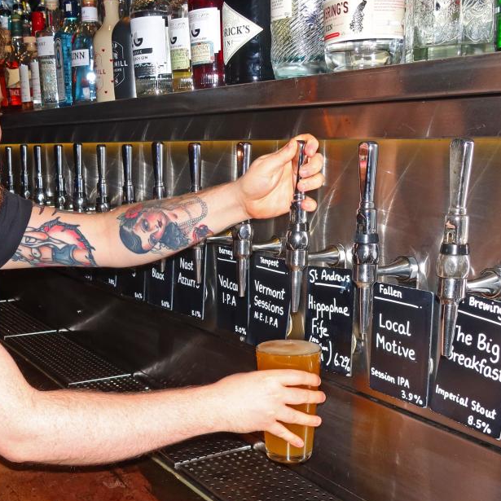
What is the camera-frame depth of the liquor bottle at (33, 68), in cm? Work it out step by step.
Edges: (29, 35), (36, 109)
Physical size parallel to the image plane: about 24.6 cm
Size in the image = sqrt((36 - 29)^2 + (109 - 35)^2) = 74 px
Focal length: about 720 px
Depth = focal length * physical size / size in the image = 720 * 24.6 / 74 = 239.4 cm
